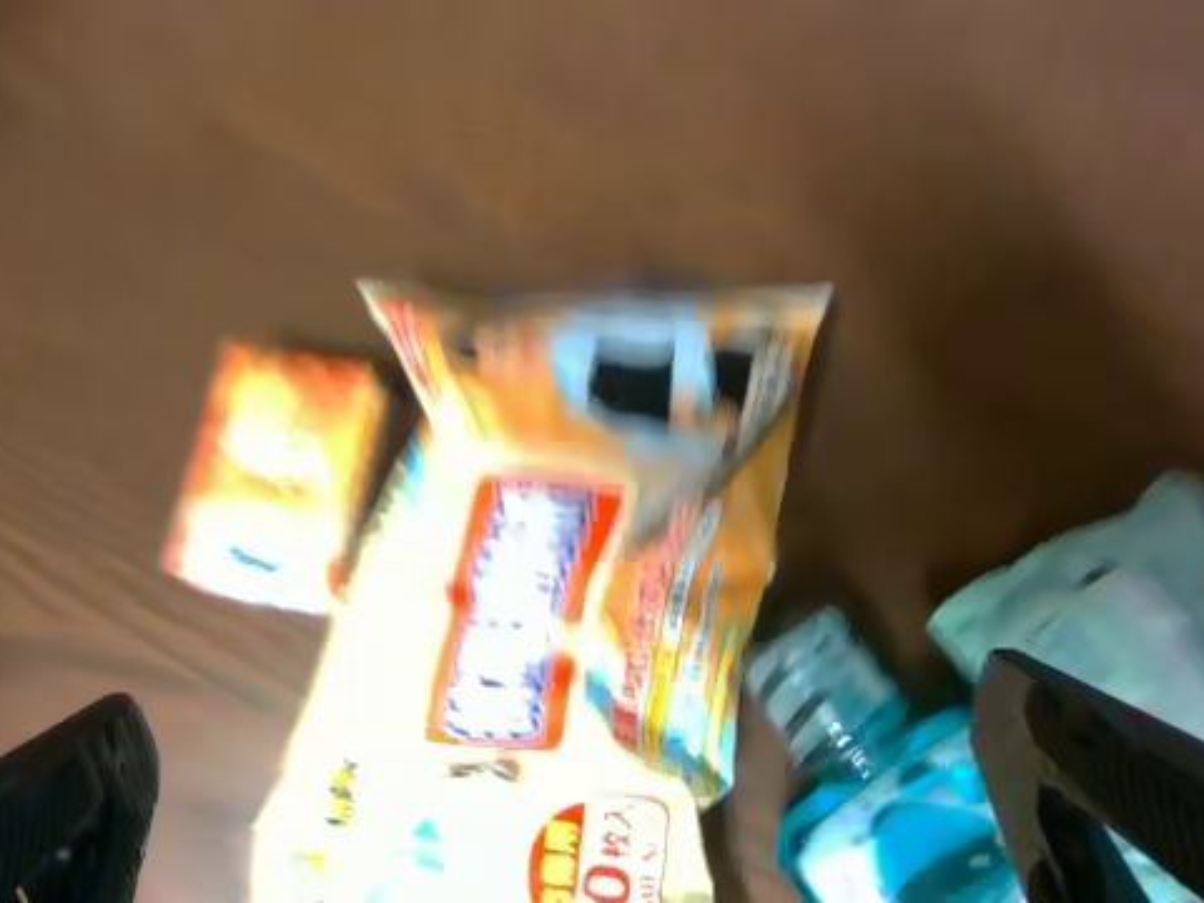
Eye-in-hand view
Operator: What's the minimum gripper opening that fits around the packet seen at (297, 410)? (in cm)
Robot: Width-wise, the packet seen at (297, 410) comes in at 5.3 cm.
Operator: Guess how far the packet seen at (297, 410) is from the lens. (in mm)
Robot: The packet seen at (297, 410) sits 239 mm from the camera.
